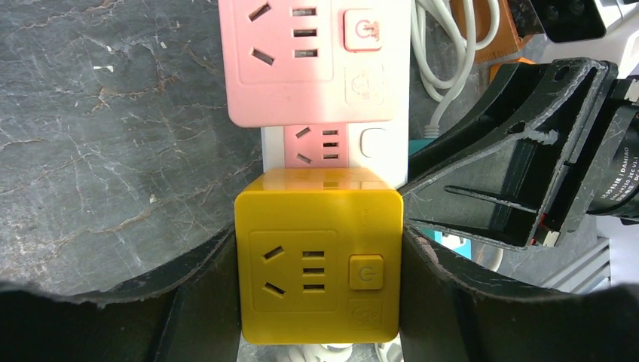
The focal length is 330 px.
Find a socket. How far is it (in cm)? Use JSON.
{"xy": [311, 72], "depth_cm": 12.7}
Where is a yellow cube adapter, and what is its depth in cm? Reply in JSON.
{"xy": [320, 215], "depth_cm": 11.2}
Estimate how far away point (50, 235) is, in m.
0.164
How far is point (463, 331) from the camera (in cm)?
6.8
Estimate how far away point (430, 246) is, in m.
0.106
